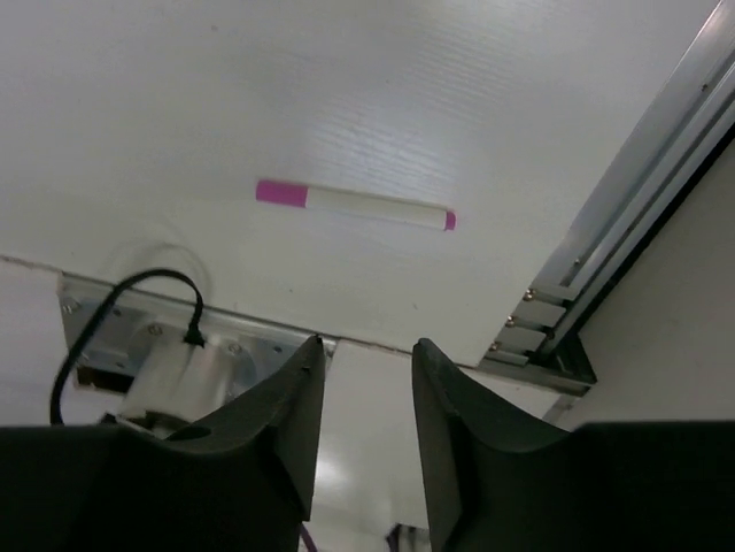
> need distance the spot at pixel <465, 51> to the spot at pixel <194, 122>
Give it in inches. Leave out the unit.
5.9
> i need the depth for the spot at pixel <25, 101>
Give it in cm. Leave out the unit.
24.5
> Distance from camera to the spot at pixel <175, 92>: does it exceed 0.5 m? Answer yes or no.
No
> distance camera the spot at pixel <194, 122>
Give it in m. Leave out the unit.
0.251
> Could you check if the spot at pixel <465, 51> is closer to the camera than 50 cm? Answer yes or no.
Yes
